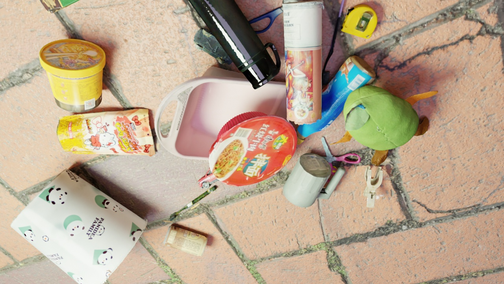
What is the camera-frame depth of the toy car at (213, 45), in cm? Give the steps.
Opposite edges: (195, 32), (229, 64)
Real span across the view ≈ 9.2 cm
Apparent span = √((229 − 195)² + (64 − 32)²) = 47 px
Focal length ≈ 360 px
Distance = focal length × real span / apparent span = 360 × 9.2 / 47 = 70.5 cm
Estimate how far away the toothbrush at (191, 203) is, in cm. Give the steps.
Opposite edges: (168, 220), (216, 185)
Real span across the view ≈ 16.1 cm
Apparent span = √((216 − 168)² + (220 − 185)²) = 59 px
Distance = focal length × real span / apparent span = 360 × 16.1 / 59 = 98.2 cm
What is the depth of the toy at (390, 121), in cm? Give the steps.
Opposite edges: (331, 143), (437, 91)
Real span across the view ≈ 23.6 cm
Apparent span = √((437 − 331)² + (143 − 91)²) = 118 px
Distance = focal length × real span / apparent span = 360 × 23.6 / 118 = 72.0 cm
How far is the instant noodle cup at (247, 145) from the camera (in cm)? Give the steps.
Opposite edges: (209, 150), (295, 149)
Real span across the view ≈ 18.1 cm
Apparent span = √((295 − 209)² + (150 − 149)²) = 86 px
Distance = focal length × real span / apparent span = 360 × 18.1 / 86 = 75.8 cm
